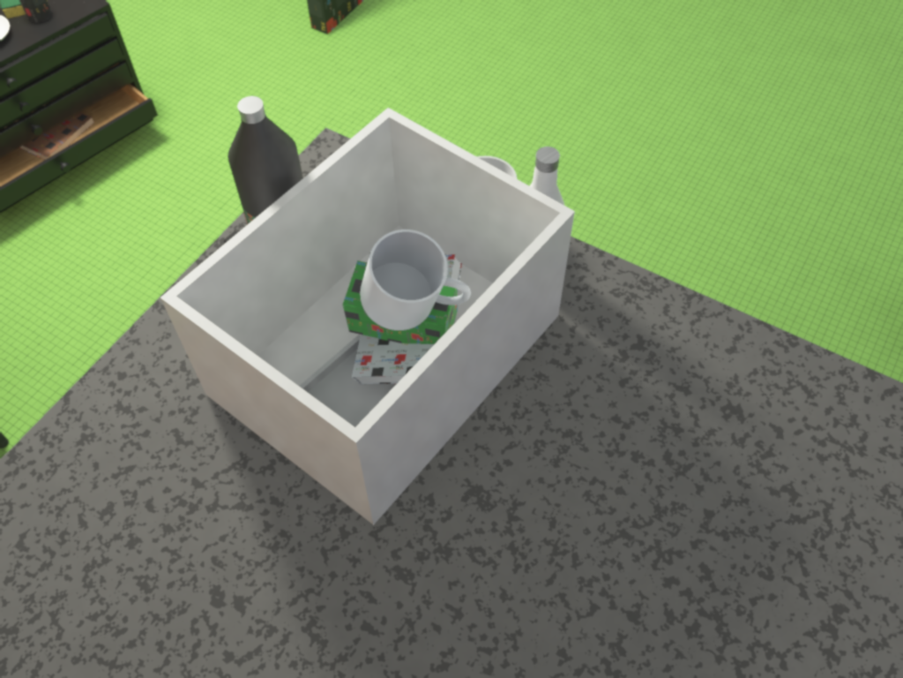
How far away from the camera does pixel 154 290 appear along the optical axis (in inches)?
95.24

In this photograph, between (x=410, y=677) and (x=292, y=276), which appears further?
(x=292, y=276)

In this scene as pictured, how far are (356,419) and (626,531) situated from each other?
0.372 metres

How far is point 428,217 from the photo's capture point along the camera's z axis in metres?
1.289

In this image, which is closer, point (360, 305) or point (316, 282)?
point (360, 305)

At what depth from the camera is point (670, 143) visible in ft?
8.907

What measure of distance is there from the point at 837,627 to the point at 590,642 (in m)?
0.285

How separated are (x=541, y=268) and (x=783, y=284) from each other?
60.39 inches

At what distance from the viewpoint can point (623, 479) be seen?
44.28 inches

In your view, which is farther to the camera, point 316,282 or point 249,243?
point 316,282

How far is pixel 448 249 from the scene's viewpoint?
131.3cm

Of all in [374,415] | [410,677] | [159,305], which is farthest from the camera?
[159,305]

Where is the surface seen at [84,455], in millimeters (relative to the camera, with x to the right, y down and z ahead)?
(-476, 150, 1150)

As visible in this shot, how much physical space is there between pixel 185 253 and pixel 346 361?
1.429 metres

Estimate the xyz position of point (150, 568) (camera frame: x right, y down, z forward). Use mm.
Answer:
(-361, 275, 1066)

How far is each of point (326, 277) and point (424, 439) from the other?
1.041 ft

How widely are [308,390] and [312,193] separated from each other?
0.262 m

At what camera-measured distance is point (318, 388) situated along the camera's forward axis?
119.6 centimetres

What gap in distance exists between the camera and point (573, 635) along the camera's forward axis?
101.8 centimetres

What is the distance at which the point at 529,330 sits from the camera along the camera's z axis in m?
1.193

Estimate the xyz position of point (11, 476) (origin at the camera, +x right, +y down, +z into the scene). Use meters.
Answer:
(-0.563, 0.175, 1.135)

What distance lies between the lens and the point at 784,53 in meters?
2.944

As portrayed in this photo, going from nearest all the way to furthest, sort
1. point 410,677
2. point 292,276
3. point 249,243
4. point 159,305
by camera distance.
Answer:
point 410,677
point 249,243
point 292,276
point 159,305
